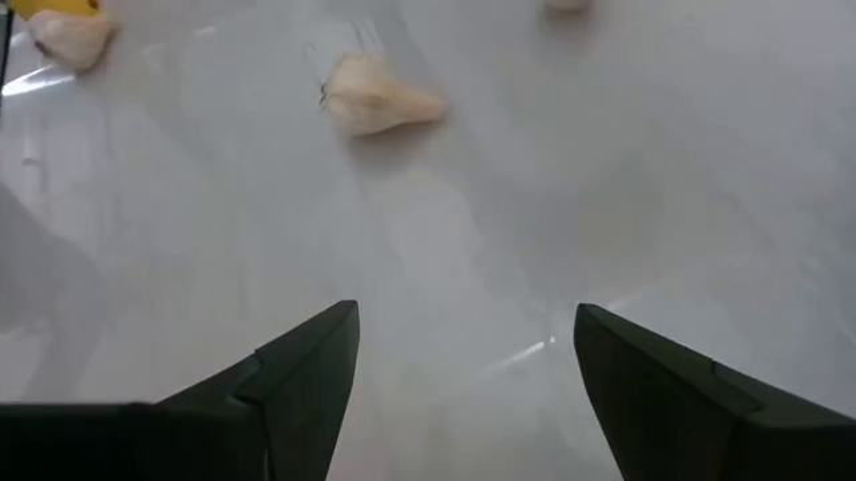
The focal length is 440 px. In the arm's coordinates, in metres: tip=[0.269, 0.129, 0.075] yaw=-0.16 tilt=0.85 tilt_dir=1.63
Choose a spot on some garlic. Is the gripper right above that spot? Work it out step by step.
Garlic: at (369, 102)
Where the gripper would land: (503, 373)
Error right in the image ≈ -0.056 m
Error up in the image ≈ 0.132 m
Image right, in the arm's axes = (cos(yaw), sin(yaw)) = (cos(-0.16), sin(-0.16)) = (0.987, -0.159)
Image up, in the arm's axes = (-sin(yaw), cos(yaw)) = (0.159, 0.987)
Move = error right × image right + error up × image up = -0.056 × (0.987, -0.159) + 0.132 × (0.159, 0.987) = (-0.034, 0.139) m
Goal = tip + move = (0.269, 0.129) + (-0.034, 0.139) = (0.235, 0.268) m
Distance to move = √((-0.034)² + 0.139²) = 0.143 m
Lined up (within 0.02 m)? 0.143 ≥ 0.02, so no
